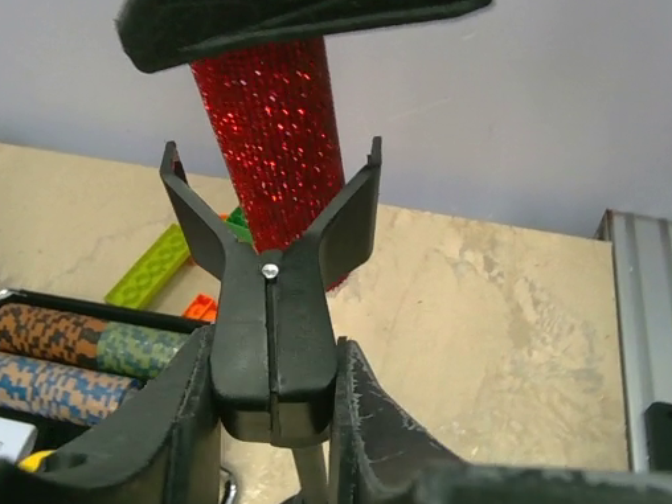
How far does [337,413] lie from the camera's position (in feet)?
0.307

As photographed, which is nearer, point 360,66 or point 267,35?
point 267,35

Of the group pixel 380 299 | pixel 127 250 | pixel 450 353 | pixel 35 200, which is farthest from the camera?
pixel 35 200

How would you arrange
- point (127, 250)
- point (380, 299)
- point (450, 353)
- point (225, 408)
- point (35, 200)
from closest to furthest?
point (225, 408)
point (450, 353)
point (380, 299)
point (127, 250)
point (35, 200)

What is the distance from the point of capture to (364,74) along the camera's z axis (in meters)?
0.504

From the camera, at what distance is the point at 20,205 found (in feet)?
1.891

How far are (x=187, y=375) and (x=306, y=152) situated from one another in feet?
0.274

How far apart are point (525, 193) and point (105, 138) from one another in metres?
0.461

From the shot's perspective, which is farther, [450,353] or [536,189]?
[536,189]

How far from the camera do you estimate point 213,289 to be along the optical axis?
1.627 ft

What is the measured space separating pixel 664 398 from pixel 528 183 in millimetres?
220

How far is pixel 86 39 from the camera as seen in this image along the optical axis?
545 mm

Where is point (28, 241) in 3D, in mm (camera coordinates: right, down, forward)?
(-303, -11, 543)

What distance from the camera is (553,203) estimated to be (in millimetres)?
561

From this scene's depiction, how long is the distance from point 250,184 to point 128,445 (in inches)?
4.41

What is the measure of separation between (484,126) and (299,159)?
384 mm

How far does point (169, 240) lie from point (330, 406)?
0.423 metres

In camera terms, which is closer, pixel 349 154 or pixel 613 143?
pixel 613 143

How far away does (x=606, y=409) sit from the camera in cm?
43.2

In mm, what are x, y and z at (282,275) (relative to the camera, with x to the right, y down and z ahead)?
(-13, 6, 135)

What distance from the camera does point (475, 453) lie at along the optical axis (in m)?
0.410

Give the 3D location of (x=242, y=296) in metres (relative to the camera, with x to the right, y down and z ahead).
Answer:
(-0.022, 0.010, 0.131)

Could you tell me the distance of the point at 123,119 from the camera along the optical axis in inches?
24.00
